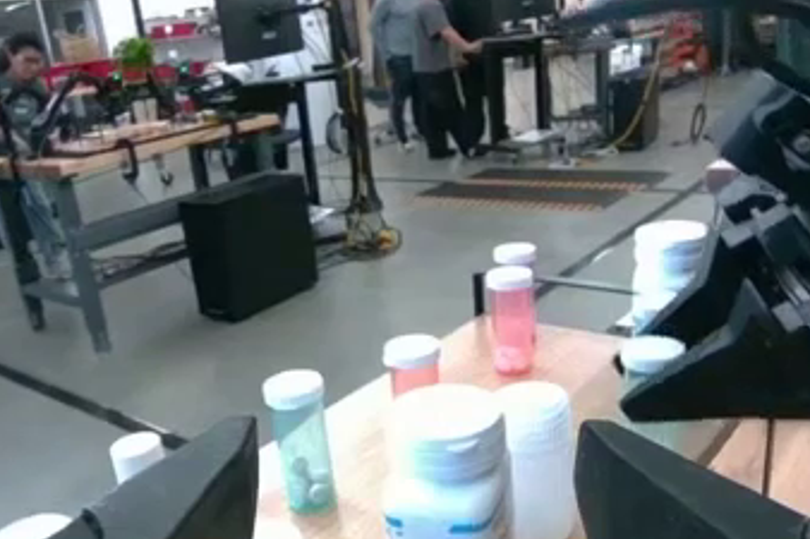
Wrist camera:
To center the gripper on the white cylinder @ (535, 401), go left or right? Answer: right
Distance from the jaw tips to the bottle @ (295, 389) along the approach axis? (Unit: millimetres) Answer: 213 mm
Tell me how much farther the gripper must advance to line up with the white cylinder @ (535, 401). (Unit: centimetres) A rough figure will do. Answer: 18 cm
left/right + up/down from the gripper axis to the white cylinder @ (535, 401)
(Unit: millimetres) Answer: 57 mm to the right and 77 mm down
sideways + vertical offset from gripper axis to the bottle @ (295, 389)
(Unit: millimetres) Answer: 40 mm to the left and 88 mm down
